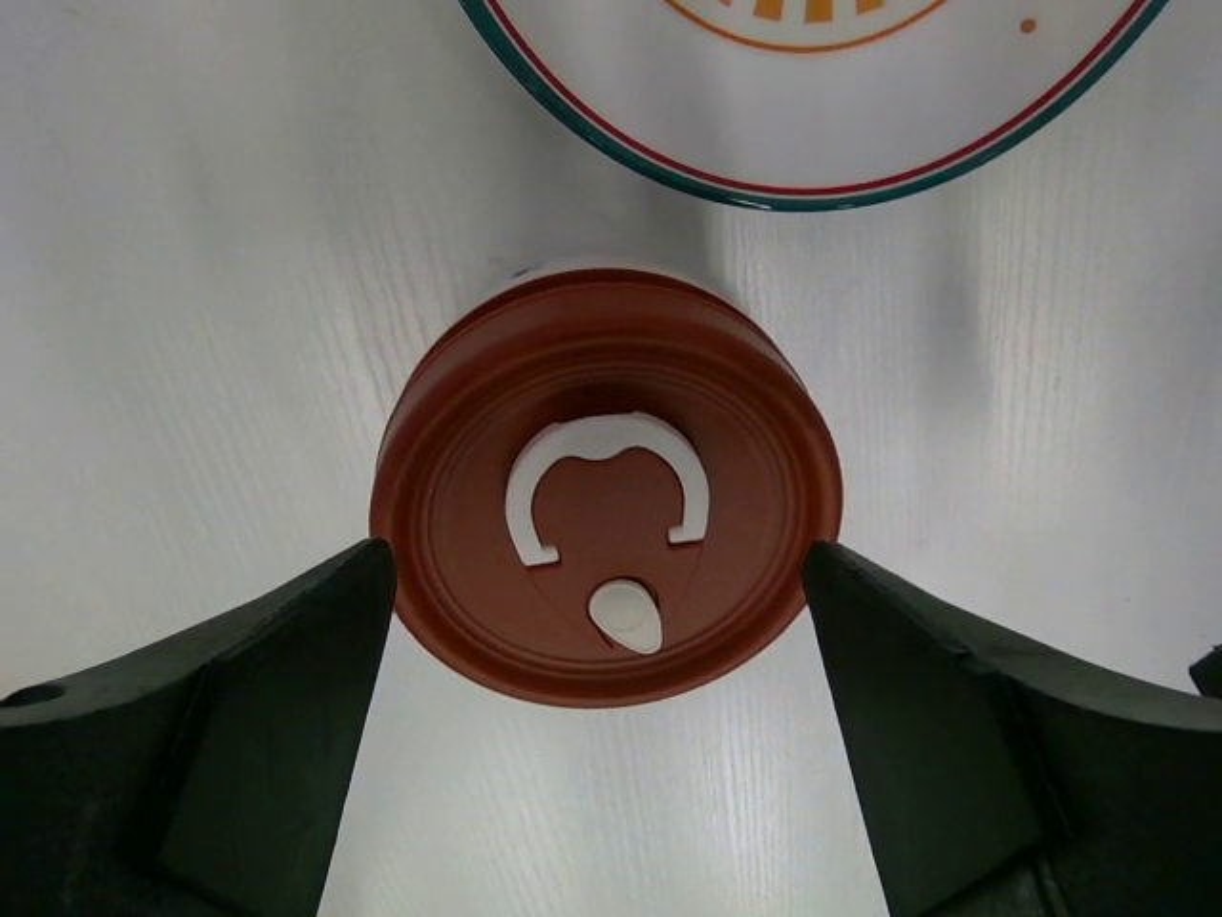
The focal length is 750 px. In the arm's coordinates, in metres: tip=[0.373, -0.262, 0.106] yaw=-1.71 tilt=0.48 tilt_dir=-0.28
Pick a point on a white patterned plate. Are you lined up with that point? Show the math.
White patterned plate: at (764, 188)
Going straight down, the gripper lands at: (598, 508)
Error right in the picture ≈ 0.045 m
Error up in the picture ≈ 0.068 m
Picture right, in the arm's axes = (cos(yaw), sin(yaw)) = (cos(-1.71), sin(-1.71)) = (-0.139, -0.990)
Picture up, in the arm's axes = (-sin(yaw), cos(yaw)) = (0.990, -0.139)
Move = error right * picture right + error up * picture up = 0.045 * (-0.139, -0.990) + 0.068 * (0.990, -0.139) = (0.061, -0.054) m
Target = tip + move = (0.373, -0.262) + (0.061, -0.054) = (0.434, -0.316) m
Length of the move = sqrt(0.061^2 + (-0.054)^2) = 0.081 m
Lined up (within 0.02 m)? 0.081 >= 0.02, so no
